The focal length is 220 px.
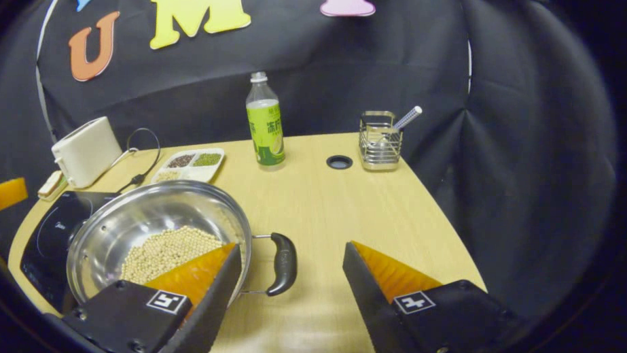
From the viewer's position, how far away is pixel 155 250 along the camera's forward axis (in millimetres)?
237

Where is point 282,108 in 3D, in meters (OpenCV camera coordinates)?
(-0.095, -0.239, 0.644)

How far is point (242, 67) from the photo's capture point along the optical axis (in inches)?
21.69

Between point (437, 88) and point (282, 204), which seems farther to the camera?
point (437, 88)

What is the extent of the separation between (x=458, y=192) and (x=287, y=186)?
728mm

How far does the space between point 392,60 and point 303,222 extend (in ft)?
2.006

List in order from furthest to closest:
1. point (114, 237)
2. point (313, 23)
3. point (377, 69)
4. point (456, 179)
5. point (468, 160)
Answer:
point (456, 179)
point (468, 160)
point (377, 69)
point (313, 23)
point (114, 237)

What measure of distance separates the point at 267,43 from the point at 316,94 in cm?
23.2

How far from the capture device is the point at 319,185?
395 millimetres

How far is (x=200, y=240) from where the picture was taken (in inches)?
10.40

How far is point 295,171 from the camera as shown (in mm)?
439

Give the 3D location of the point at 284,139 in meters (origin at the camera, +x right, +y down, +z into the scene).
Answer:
(-0.075, -0.110, 0.569)

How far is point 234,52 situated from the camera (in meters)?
0.520

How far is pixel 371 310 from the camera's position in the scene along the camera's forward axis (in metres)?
0.089

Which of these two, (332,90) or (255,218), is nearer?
(255,218)

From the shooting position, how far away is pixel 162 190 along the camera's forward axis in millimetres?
278

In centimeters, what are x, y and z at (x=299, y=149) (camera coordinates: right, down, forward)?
(-3.3, -7.3, 51.5)

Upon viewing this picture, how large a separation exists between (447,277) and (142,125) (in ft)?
3.092

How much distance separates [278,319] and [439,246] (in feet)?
0.749

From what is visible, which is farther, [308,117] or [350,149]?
[308,117]

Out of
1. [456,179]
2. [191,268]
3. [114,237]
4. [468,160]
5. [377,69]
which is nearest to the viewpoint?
[191,268]

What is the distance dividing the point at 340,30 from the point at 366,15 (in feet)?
0.338

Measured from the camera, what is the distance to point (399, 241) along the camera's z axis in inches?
10.79
